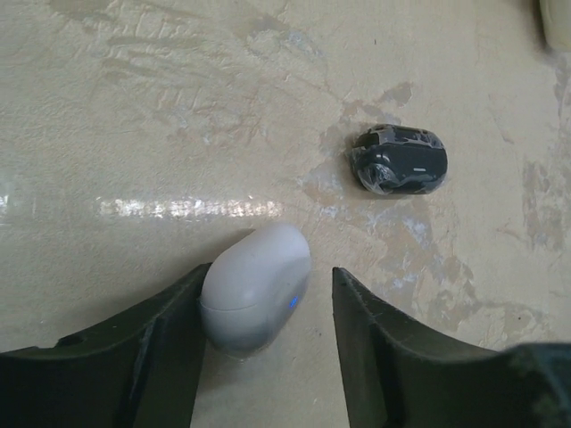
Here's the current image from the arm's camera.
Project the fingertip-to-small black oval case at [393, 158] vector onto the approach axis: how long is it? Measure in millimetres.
65 mm
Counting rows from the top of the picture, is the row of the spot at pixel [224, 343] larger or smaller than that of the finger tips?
Larger
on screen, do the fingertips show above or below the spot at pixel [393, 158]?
Below
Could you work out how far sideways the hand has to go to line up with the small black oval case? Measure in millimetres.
Right by 63 mm
